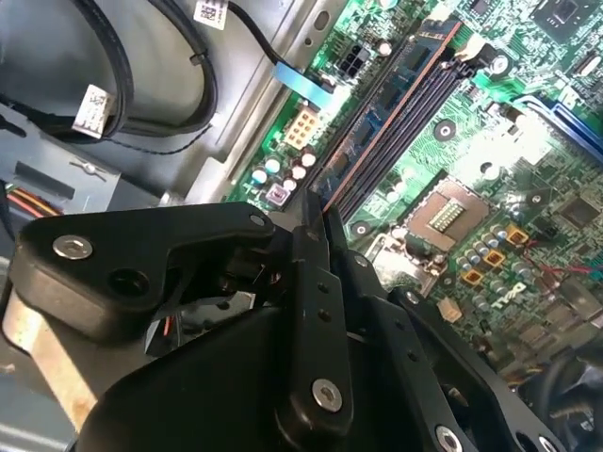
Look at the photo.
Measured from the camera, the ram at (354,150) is 163mm away.
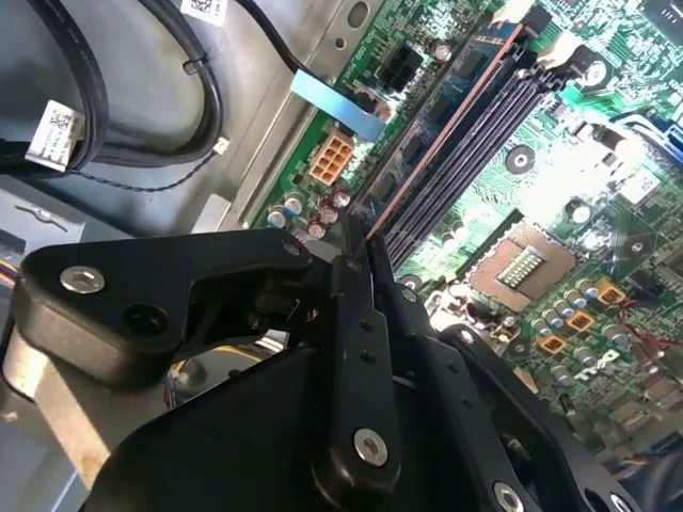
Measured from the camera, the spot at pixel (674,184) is 177mm away.
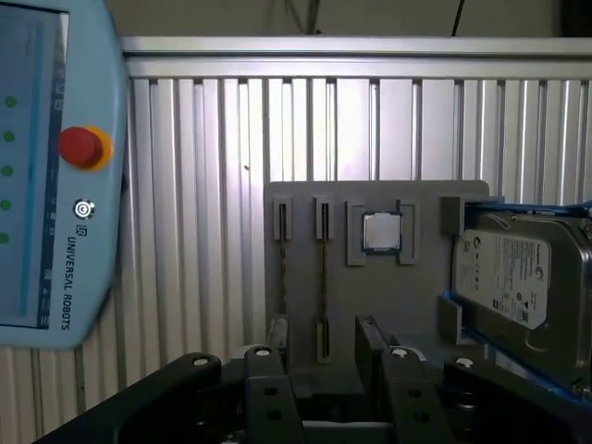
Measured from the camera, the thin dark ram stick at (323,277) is 333mm away.
